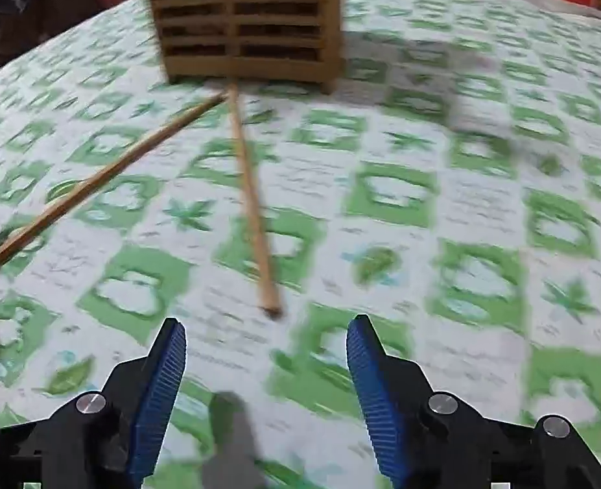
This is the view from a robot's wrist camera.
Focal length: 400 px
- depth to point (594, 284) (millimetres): 150
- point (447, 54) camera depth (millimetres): 314
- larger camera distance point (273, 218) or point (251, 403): point (273, 218)
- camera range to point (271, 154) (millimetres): 221
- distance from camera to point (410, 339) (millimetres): 143
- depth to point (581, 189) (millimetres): 190
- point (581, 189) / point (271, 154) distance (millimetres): 186
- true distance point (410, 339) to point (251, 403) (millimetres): 63
